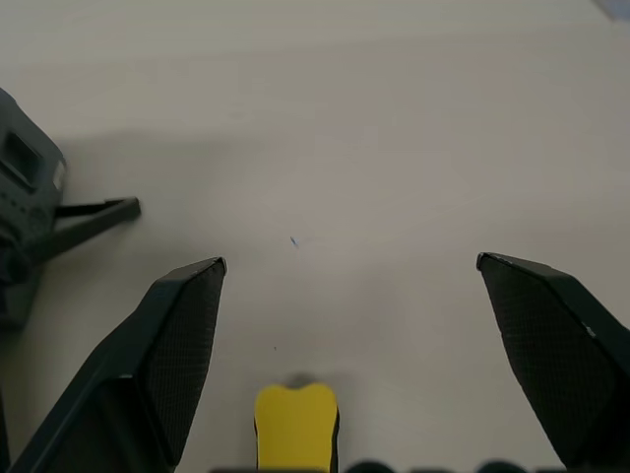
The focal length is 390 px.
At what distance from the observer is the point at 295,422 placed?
160 mm

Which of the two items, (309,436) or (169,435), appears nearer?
(169,435)

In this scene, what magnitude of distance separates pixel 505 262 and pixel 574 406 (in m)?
0.033

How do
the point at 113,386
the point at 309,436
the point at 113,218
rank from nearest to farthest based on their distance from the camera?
the point at 113,386 → the point at 309,436 → the point at 113,218

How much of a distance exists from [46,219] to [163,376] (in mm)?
182

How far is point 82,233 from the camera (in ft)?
0.627

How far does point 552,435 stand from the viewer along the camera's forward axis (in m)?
0.074

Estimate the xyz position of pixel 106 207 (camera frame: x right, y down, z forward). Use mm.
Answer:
(-115, -16, 218)

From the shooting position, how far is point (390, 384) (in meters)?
0.175

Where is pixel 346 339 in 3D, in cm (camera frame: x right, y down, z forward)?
(1.8, 5.0, 19.0)

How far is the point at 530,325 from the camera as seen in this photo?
8.0 cm

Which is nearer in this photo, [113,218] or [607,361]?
[607,361]

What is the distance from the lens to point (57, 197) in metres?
0.217

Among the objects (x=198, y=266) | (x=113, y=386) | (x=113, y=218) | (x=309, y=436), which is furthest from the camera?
(x=113, y=218)

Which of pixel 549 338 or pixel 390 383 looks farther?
pixel 390 383

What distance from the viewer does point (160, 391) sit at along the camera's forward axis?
0.211 ft

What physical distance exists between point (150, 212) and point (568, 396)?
22.3 centimetres

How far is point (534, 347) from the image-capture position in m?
0.079

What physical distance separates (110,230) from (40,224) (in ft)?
0.117

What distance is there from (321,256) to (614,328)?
0.160m

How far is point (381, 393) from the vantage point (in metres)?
0.173

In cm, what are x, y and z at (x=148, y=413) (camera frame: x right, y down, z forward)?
(-2.6, 2.8, 6.2)

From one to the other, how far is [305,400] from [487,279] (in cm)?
10.1
